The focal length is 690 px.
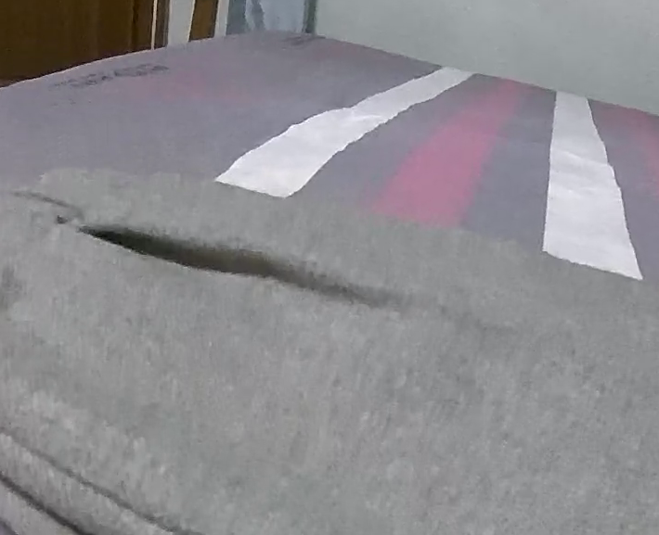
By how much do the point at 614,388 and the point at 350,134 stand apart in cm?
37.3

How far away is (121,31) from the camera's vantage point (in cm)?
171.6

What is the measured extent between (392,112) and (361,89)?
119mm

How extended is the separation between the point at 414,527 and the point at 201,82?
624 mm

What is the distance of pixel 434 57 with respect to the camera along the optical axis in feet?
5.29

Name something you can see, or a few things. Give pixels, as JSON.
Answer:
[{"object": "pants", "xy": [357, 411]}]

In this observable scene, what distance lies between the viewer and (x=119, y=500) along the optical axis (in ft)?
0.44

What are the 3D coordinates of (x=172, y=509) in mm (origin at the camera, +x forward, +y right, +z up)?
(131, -32, -48)

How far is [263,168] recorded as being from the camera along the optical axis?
433 millimetres

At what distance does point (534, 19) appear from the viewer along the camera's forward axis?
152.4cm

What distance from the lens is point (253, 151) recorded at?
465mm

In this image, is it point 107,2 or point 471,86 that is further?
point 107,2

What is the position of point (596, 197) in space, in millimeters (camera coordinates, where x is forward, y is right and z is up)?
(468, 189, 55)

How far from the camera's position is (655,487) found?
16.9 cm

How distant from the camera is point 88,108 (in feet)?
1.80

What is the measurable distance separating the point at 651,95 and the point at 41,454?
1.66 metres

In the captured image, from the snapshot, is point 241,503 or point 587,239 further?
point 587,239
